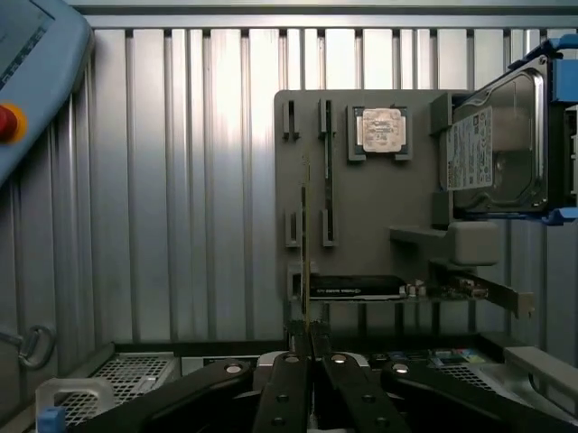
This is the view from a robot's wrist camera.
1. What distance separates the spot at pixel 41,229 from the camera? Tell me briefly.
Roughly 36.3 cm from the viewpoint.
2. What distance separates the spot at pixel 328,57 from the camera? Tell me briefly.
Roughly 36.9 cm from the viewpoint.
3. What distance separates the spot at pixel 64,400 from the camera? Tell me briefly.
Roughly 27.4 cm from the viewpoint.
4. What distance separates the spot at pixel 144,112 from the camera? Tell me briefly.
Roughly 36.4 cm from the viewpoint.
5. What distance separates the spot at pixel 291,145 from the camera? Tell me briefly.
Roughly 36.2 cm from the viewpoint.
